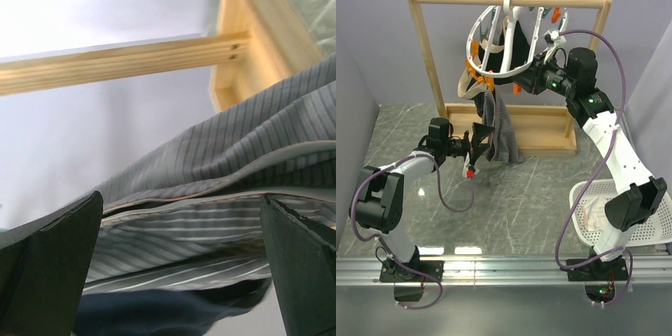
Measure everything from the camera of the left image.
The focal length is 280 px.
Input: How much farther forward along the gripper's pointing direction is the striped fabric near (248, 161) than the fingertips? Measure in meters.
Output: About 0.039 meters, forward only.
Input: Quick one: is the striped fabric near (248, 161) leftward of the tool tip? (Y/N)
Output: N
